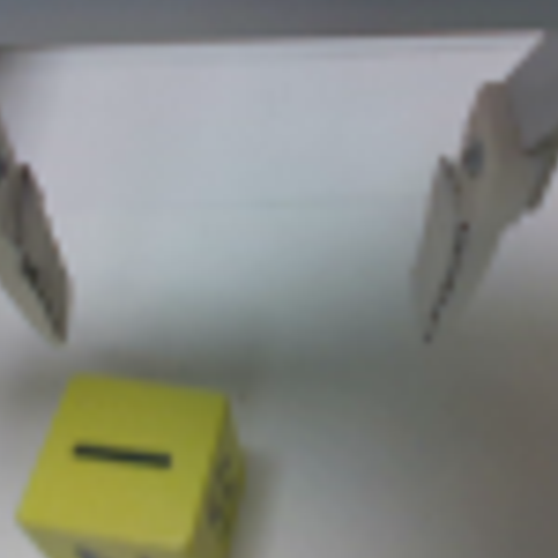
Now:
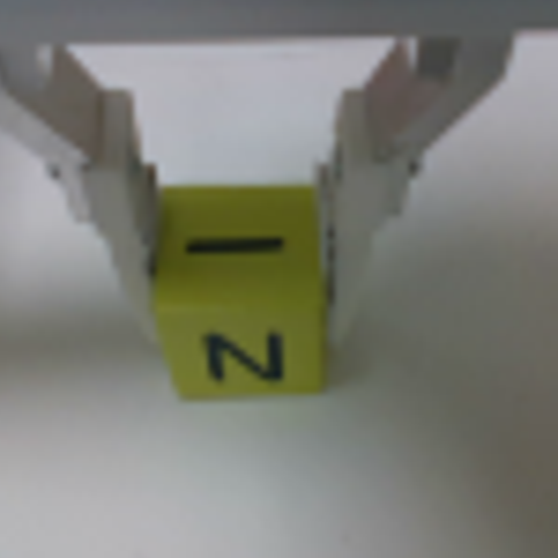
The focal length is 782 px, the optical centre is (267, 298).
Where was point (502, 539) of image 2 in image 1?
out of view
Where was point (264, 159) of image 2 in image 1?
[240, 310]
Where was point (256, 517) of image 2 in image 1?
out of view
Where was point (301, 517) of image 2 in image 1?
out of view
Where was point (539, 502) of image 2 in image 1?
out of view
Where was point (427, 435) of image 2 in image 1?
out of view
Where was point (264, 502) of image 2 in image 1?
out of view
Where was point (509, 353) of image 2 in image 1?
out of view
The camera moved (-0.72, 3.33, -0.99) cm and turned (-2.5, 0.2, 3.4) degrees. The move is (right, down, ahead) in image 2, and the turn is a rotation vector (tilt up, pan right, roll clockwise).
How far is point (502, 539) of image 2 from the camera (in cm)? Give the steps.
Same point in image 1: out of view, so can't triangulate
Depth ~ 15.8 cm
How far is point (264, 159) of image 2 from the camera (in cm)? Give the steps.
Same point in image 1: (240, 310)
Lens distortion: small
Corrected for the turn = (240, 310) rotated by (2.5, -0.2, -3.4) degrees = (237, 278)
Shift in y = 278 - 159 = 119 px
Pixels from centre = 278 - 298 = -20 px
Depth = (focal length * move down - pixels from centre * move ahead) / shift = (782 * 3.33 - (-20) * (-0.99)) / 119 = (2604.06 - 19.8) / 119 = 2584.26 / 119 = 21.7 cm
